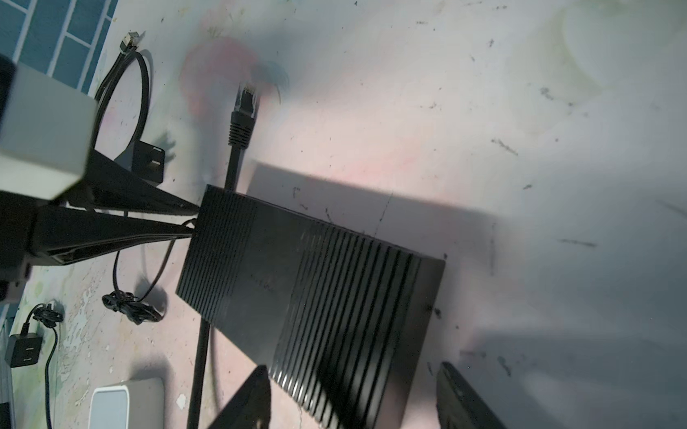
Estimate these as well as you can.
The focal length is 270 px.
Q: distance from camera to the spot at (447, 164)?
A: 11.7 cm from the camera.
Q: Distance of the spot at (473, 191) from the lens?
A: Roughly 10.9 cm.
Q: Is it the spot at (270, 20) or the spot at (321, 8) that's closer to the camera?
A: The spot at (321, 8).
Q: How far from the spot at (270, 20) is the spot at (182, 88)?
A: Just about 12.8 cm.
Q: What distance is the spot at (182, 88) from the camera at?
A: Roughly 28.4 cm from the viewpoint.
